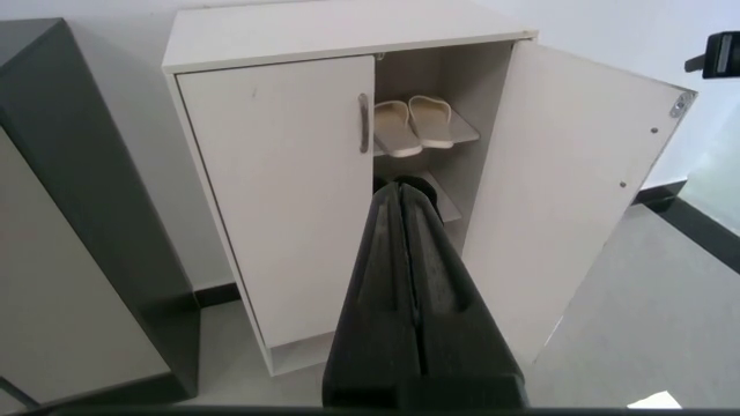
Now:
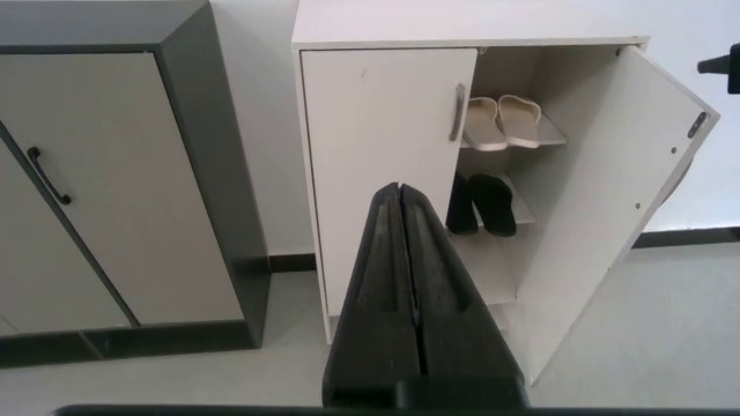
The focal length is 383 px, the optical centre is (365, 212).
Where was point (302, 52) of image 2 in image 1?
[177, 76]
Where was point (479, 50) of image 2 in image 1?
[376, 56]
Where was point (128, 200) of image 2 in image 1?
out of view
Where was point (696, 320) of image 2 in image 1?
[615, 284]
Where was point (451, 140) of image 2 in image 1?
[362, 151]
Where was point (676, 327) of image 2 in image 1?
[600, 293]
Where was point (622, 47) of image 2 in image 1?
[515, 42]
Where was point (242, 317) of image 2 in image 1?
[166, 368]
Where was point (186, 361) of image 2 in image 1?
out of view
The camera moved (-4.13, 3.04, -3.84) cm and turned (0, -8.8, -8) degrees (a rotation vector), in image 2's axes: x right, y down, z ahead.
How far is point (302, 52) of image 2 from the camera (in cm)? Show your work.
Same point in image 1: (177, 76)
Lens distortion: small
Without the rotation = (177, 76) rotated by (0, 8.8, 8) degrees = (264, 64)
Disparity in x = 264 - 302 = -38 px
Pixels from centre = 264 - 365 = -101 px
Depth = (focal length * move right - pixels from centre * move ahead) / disparity = (383 * (-4.13) - (-101) * (-3.84)) / (-38) = (-1581.79 - 387.84) / (-38) = -1969.63 / (-38) = 51.8 cm
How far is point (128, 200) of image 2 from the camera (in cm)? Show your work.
Same point in image 1: out of view, so can't triangulate
Depth ≈ 65.2 cm
